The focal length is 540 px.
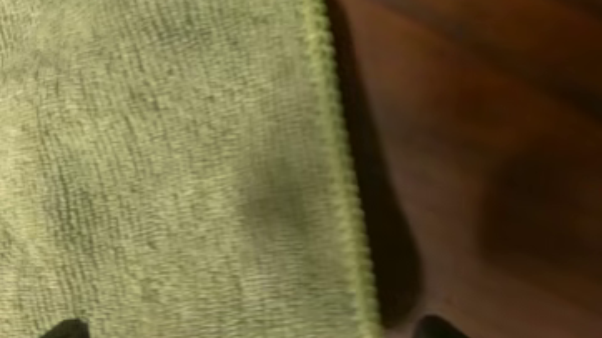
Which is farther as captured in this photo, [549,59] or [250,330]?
[250,330]

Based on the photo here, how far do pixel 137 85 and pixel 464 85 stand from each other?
0.234ft

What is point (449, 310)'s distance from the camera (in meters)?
0.12

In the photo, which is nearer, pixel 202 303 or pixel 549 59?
pixel 549 59

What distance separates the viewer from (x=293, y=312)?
126 millimetres

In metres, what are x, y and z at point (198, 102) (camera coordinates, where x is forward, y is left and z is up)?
(0.120, 0.023, 0.015)

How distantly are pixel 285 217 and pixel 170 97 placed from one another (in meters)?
0.04

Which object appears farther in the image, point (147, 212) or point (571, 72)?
point (147, 212)

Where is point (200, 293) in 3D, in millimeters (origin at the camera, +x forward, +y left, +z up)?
(130, 25, -30)

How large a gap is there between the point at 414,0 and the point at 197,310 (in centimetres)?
8.6

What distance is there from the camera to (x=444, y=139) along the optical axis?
112 millimetres

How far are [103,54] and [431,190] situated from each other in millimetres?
80

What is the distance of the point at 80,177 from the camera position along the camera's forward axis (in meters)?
0.13

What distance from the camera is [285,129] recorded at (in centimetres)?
11.7

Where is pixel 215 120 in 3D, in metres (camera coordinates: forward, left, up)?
(0.120, 0.019, 0.011)

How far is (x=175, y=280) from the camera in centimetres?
13.1

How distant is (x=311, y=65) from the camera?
11.2cm

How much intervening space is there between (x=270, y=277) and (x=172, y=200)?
2.9 cm

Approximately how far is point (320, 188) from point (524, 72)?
0.150ft

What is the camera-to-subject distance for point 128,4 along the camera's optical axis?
4.59 inches

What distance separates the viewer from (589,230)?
10.9cm
